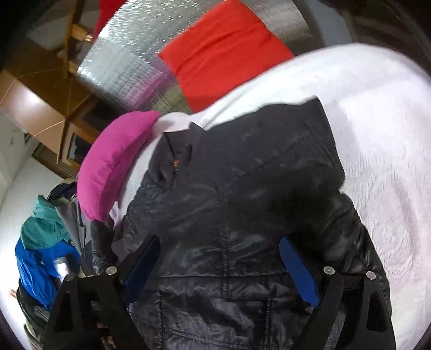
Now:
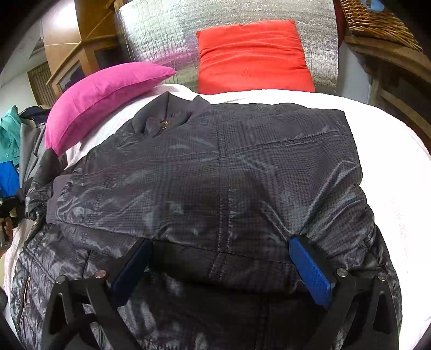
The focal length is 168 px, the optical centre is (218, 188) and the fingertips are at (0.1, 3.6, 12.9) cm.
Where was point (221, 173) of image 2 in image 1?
[222, 211]
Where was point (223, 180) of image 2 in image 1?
[225, 219]
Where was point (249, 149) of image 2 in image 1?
[237, 182]
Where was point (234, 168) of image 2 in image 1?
[230, 204]
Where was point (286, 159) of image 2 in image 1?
[267, 184]
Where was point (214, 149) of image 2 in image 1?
[213, 191]
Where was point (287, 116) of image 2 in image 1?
[261, 132]
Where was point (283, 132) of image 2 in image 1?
[261, 155]
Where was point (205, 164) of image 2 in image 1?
[210, 207]
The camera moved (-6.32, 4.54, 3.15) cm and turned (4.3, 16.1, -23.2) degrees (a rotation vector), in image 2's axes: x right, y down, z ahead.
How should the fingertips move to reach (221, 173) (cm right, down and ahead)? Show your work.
In image 1: (222, 211)
Lens distortion: small
With the camera's turn undone = (222, 211) rotated by (-4.3, -16.1, 23.2) degrees = (162, 215)
Parallax in x = 162 - 221 = -59 px
Pixels from centre = 162 - 218 = -56 px
Depth = (focal length * move right - pixels from centre * move ahead) / parallax = (168 * (-6.32) - (-56) * 3.15) / (-59) = (-1061.76 - (-176.4)) / (-59) = -885.36 / (-59) = 15.0 cm
Right of the camera = (x - centre x) * depth / focal length = (221 - 218) * 15.0 / 168 = 0.3 cm
Down from the camera = (y - centre y) * depth / focal length = (173 - 188) * 15.0 / 168 = -1.3 cm
From the fingertips = (right, down, depth) - fingertips = (0.3, -1.3, 15.0) - (0.1, 3.6, 12.9) = (0.2, -4.9, 2.1) cm
Between the fingers? no
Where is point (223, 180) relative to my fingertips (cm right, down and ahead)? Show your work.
In image 1: (225, 219)
Lens distortion: small
With the camera's turn undone = (225, 219) rotated by (-4.3, -16.1, 23.2) degrees = (162, 224)
Parallax in x = 162 - 223 = -61 px
Pixels from centre = 162 - 218 = -56 px
Depth = (focal length * move right - pixels from centre * move ahead) / parallax = (168 * (-6.32) - (-56) * 3.15) / (-61) = (-1061.76 - (-176.4)) / (-61) = -885.36 / (-61) = 14.5 cm
Right of the camera = (x - centre x) * depth / focal length = (223 - 218) * 14.5 / 168 = 0.4 cm
Down from the camera = (y - centre y) * depth / focal length = (180 - 188) * 14.5 / 168 = -0.7 cm
From the fingertips = (right, down, depth) - fingertips = (0.4, -0.7, 14.5) - (0.1, 3.6, 12.9) = (0.3, -4.3, 1.6) cm
Between the fingers? no
